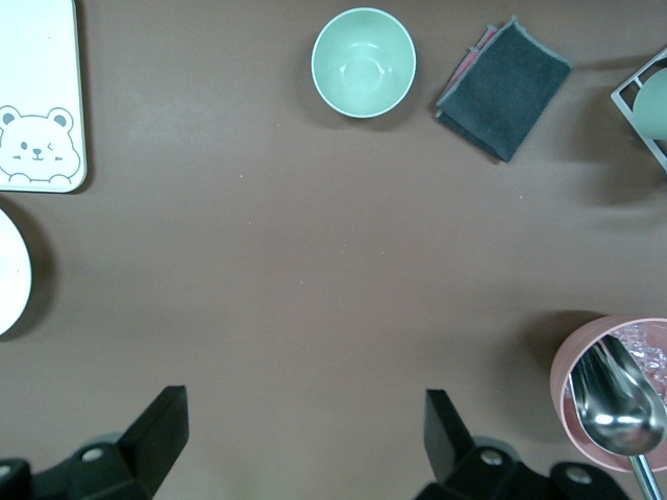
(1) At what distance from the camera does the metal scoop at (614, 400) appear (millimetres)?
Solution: 503 mm
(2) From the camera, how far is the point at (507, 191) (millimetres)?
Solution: 537 mm
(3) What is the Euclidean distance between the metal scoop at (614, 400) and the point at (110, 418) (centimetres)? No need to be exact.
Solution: 71 cm
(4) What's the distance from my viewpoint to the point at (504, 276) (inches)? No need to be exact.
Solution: 22 in
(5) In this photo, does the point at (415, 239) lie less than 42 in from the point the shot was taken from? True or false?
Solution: True
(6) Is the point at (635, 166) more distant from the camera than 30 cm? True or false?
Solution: True
